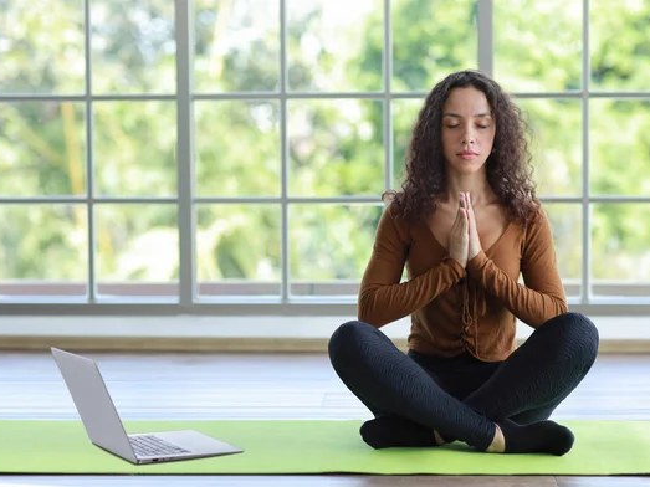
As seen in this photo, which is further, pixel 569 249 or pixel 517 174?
pixel 569 249

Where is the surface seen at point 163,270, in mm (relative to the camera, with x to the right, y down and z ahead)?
(-1203, 199, 13507)

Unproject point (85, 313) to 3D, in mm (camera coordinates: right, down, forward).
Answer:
(-1100, 322, 8319)

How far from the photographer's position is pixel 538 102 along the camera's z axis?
44.7 ft

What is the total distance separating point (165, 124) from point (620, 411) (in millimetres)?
8768

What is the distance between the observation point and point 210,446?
485 centimetres

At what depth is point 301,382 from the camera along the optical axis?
269 inches

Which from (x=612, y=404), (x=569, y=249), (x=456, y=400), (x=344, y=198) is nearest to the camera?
(x=456, y=400)

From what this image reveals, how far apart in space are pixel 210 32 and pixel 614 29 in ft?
10.8

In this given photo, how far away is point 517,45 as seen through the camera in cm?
1362

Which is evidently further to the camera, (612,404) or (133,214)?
(133,214)

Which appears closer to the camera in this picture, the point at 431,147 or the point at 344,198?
the point at 431,147

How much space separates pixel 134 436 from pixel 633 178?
10.3m

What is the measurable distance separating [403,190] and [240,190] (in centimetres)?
855

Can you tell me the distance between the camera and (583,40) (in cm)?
795

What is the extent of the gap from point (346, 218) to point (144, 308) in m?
4.84

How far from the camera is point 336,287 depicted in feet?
40.7

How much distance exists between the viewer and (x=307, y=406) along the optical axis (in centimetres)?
603

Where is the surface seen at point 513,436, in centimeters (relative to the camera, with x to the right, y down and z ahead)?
(48, 49, 462)

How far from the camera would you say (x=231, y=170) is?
535 inches

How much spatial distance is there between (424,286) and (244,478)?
2.45 ft

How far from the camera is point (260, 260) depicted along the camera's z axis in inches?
539

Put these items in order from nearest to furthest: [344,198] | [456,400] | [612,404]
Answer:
[456,400] < [612,404] < [344,198]
